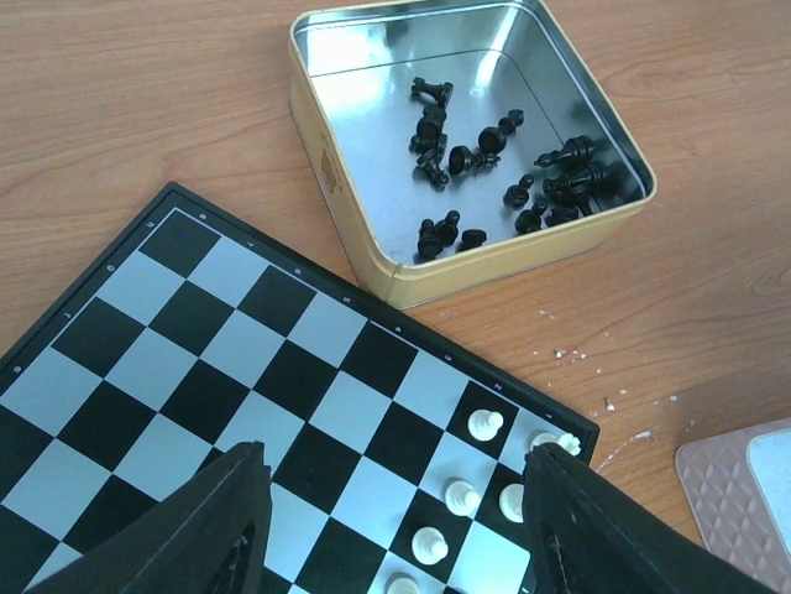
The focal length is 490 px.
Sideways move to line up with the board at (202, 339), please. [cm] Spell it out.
Left by ten centimetres.
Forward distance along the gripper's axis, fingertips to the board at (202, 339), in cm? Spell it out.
Fourteen centimetres.
